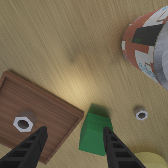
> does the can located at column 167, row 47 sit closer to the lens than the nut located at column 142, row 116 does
yes
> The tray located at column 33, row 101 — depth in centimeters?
about 22.6 centimetres
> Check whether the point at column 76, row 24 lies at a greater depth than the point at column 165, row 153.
no
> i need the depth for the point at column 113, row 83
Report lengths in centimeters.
about 20.8 centimetres
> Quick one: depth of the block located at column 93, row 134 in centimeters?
about 19.2 centimetres
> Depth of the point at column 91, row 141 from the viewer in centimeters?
about 19.7 centimetres
